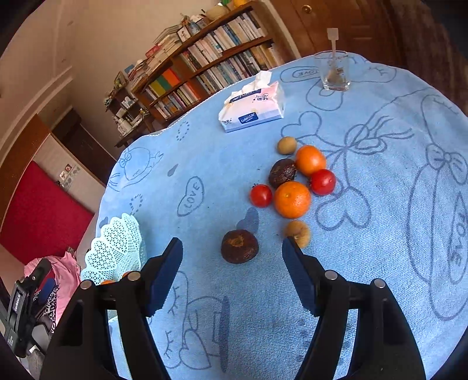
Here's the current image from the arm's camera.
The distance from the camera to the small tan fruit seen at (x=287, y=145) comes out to 233 mm.
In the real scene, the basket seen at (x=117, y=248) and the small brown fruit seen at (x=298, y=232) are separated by 351 mm, point to point.
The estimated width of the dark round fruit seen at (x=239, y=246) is 41 mm.
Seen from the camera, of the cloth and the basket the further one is the basket.
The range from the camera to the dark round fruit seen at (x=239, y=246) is 180 mm.
